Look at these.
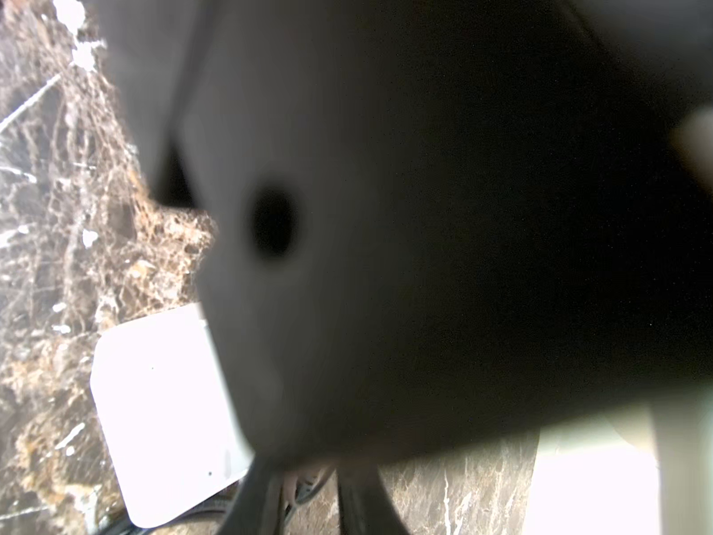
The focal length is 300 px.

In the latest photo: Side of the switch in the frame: left.
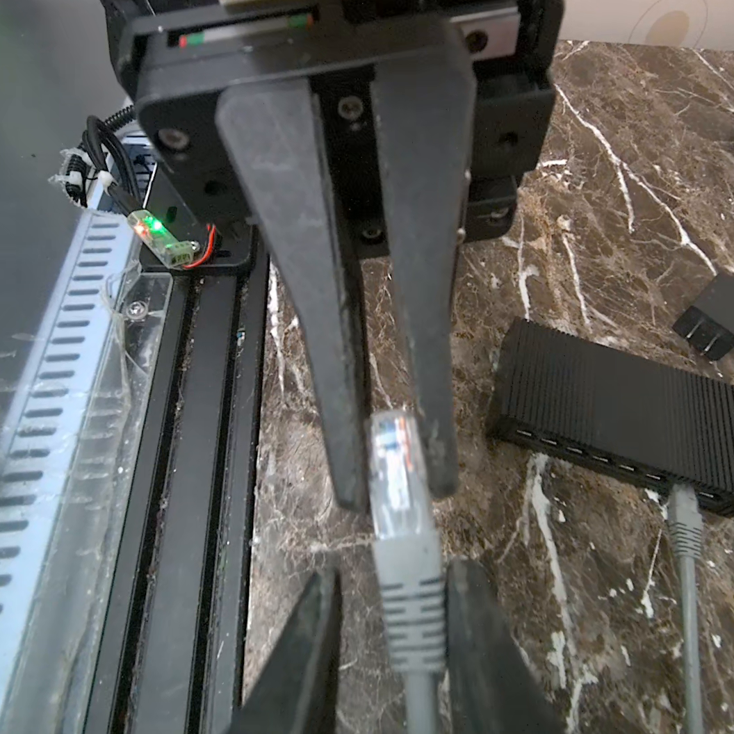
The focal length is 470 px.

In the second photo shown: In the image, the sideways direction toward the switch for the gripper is right.
